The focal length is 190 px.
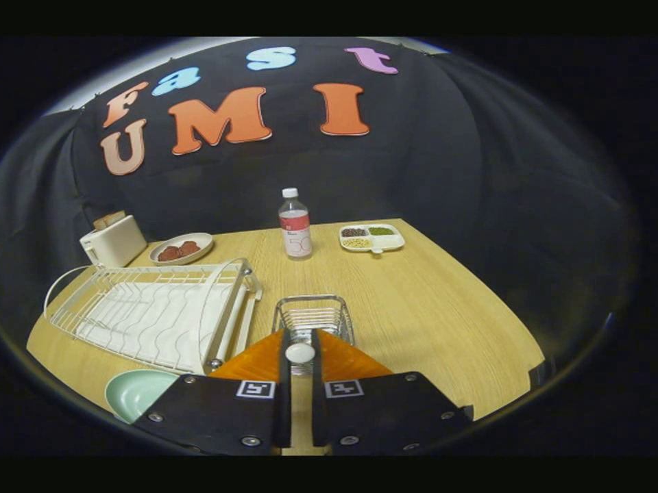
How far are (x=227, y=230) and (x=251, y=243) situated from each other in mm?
172

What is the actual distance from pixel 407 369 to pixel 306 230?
1.048ft

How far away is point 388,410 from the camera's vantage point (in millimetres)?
51

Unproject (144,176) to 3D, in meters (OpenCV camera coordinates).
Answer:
(-0.665, -0.319, 0.449)

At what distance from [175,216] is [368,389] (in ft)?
2.487

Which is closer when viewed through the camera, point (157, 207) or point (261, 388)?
point (261, 388)

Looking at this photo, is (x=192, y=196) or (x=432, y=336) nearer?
(x=432, y=336)

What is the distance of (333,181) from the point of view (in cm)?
63.9

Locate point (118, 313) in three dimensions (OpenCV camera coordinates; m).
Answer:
(-0.407, 0.118, 0.188)

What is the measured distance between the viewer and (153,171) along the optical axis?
0.458 metres

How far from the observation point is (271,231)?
1.923 ft

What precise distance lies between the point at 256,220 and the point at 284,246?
19.9cm

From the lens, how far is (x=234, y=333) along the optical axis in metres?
0.227

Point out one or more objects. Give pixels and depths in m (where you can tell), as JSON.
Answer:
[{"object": "clear plastic bottle", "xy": [294, 224]}, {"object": "basket", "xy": [314, 315]}, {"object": "dish rack", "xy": [154, 311], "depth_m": 0.225}, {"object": "plate", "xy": [137, 392], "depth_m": 0.087}, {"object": "oval dish", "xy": [182, 248], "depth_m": 0.433}, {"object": "boxy cream toaster", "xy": [113, 241]}]

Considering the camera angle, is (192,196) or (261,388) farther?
(192,196)

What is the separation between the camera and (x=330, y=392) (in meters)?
0.062

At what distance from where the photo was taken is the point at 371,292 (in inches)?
13.21

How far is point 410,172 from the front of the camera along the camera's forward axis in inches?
26.74
